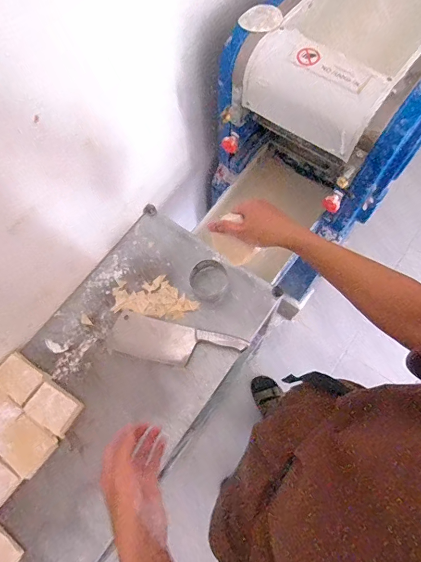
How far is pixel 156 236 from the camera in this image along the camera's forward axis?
32.97 inches

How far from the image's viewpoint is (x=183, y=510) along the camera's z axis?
51.73 inches

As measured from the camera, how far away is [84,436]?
2.304 feet

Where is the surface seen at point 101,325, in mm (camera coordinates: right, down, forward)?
(-239, 97, 774)

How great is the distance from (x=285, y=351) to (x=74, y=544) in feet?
3.158

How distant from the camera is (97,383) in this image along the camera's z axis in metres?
0.734

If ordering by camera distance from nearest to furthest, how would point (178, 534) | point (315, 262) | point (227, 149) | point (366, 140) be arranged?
point (315, 262) < point (366, 140) < point (227, 149) < point (178, 534)

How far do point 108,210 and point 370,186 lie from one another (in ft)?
1.740

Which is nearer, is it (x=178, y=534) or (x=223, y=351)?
(x=223, y=351)

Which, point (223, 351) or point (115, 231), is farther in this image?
point (115, 231)

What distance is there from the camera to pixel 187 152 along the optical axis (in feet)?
2.888

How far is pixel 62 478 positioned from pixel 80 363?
8.47 inches

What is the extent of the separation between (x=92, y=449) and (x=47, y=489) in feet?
0.321

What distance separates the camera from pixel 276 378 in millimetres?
1402

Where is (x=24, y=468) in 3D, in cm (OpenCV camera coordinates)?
(-34.9, 35.1, 66.4)

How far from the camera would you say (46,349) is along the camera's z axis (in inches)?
29.66

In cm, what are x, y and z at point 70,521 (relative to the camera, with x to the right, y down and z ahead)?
(-25.5, 43.9, 64.7)

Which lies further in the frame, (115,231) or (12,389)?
(115,231)

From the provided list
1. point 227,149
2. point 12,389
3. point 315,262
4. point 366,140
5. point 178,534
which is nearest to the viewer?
point 315,262

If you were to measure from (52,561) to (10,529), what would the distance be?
94 mm

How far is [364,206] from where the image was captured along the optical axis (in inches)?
28.45

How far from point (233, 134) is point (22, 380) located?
680mm

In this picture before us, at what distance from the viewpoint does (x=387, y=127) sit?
567 millimetres
